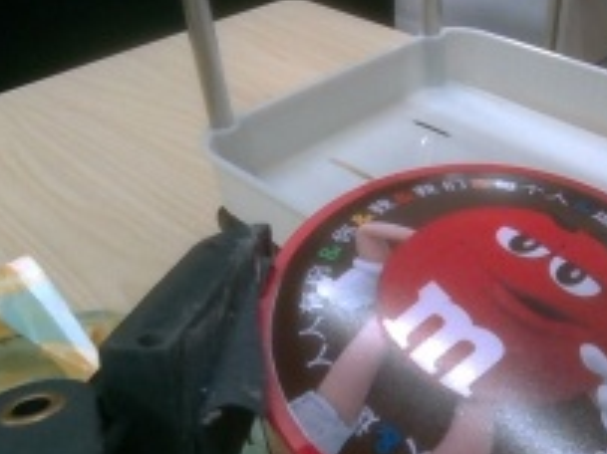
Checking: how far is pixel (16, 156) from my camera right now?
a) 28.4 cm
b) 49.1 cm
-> b) 49.1 cm
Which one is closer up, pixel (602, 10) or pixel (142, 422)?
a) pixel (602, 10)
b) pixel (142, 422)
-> b) pixel (142, 422)
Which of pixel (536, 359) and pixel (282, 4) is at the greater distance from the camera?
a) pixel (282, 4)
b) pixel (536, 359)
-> a) pixel (282, 4)
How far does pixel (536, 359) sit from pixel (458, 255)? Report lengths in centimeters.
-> 1.9 cm
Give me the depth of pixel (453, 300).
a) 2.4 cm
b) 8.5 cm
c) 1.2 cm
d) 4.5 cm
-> b) 8.5 cm
